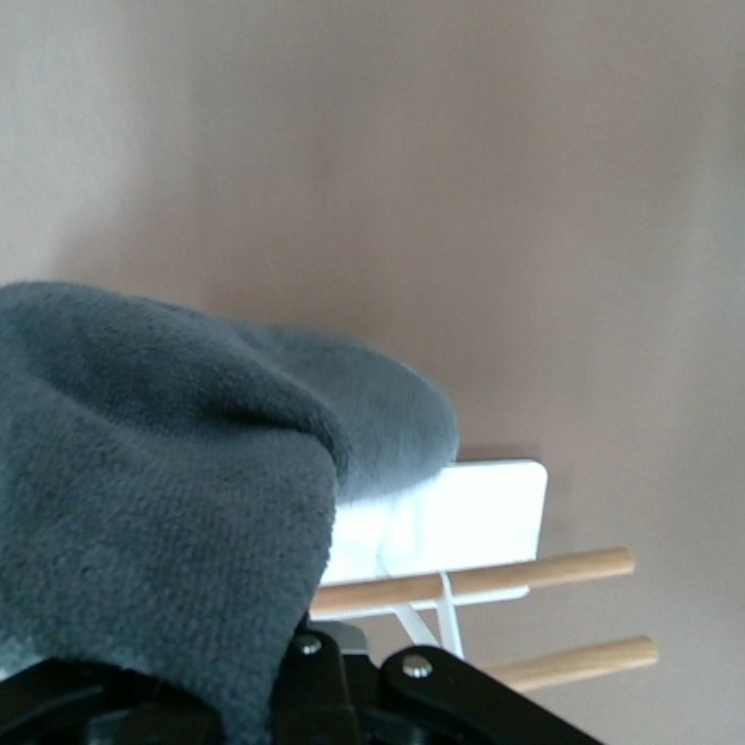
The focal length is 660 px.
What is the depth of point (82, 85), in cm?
33.5
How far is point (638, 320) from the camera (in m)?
0.457
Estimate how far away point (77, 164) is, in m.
0.342
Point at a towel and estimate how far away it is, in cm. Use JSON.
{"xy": [142, 490], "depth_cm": 11.1}
